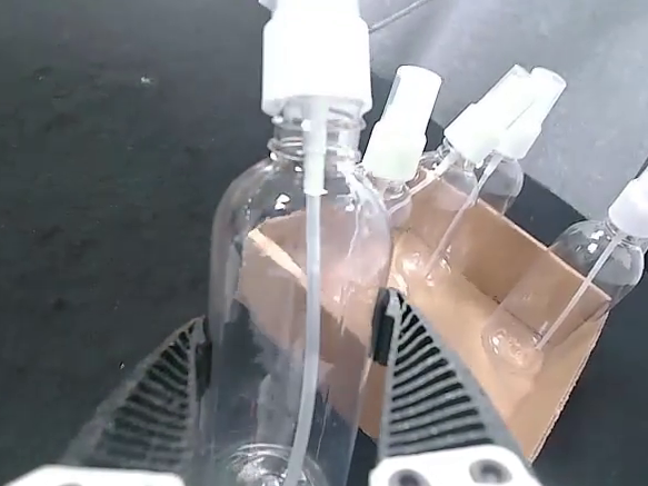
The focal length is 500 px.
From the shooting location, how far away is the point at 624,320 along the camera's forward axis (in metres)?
0.355

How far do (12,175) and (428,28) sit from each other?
0.452 meters

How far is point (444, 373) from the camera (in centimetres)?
10.2

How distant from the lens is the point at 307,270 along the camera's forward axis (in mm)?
110

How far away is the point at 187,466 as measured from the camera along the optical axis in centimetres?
9.2

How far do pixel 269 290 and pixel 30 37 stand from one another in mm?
382

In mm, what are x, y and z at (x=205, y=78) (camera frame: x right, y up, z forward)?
(-99, 137, 416)

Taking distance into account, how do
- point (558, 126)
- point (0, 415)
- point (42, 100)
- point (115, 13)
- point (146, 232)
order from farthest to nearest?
1. point (558, 126)
2. point (115, 13)
3. point (42, 100)
4. point (146, 232)
5. point (0, 415)

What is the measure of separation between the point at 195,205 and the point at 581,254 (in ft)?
0.705

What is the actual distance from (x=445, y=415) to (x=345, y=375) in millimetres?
35

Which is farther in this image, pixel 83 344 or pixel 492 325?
pixel 492 325

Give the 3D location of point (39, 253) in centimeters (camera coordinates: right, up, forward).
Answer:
(-14.2, -0.5, 25.0)

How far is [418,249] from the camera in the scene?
0.320 metres

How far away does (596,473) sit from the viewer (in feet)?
0.857

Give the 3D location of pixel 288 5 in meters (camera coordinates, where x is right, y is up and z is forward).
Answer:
(-0.007, 0.049, 0.104)

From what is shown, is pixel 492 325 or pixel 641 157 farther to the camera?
pixel 641 157

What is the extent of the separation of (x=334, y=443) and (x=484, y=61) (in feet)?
1.656

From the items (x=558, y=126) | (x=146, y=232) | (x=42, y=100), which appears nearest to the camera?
(x=146, y=232)

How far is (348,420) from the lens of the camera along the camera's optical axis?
132mm

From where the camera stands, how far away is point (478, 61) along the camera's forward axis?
54.4 cm

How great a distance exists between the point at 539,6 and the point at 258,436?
513mm

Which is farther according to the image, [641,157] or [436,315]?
[641,157]

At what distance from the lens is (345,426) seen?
0.133 metres
